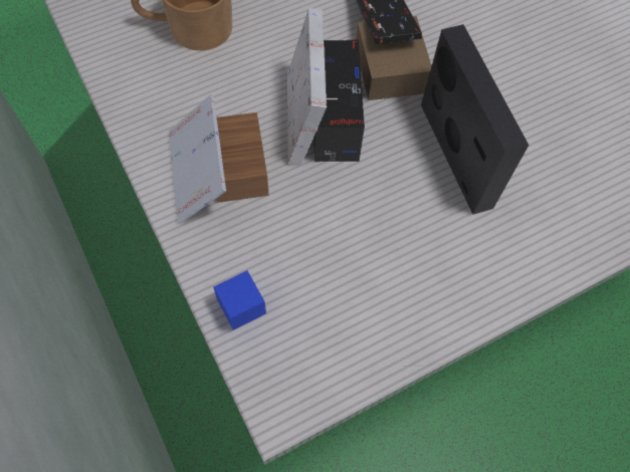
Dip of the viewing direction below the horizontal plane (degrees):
64
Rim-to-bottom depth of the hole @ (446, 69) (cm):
0.9
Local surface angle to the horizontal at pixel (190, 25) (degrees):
88
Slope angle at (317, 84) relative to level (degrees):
12
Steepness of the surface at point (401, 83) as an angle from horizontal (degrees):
90
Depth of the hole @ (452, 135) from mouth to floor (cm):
0.7
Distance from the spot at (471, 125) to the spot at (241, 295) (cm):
29.3
